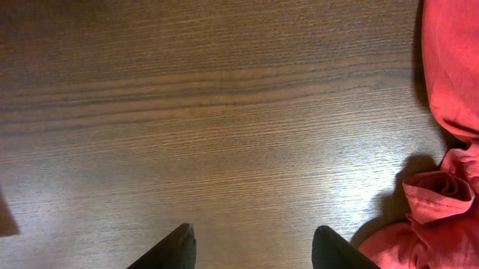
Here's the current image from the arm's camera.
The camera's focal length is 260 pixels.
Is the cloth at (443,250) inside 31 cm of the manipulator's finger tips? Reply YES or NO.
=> YES.
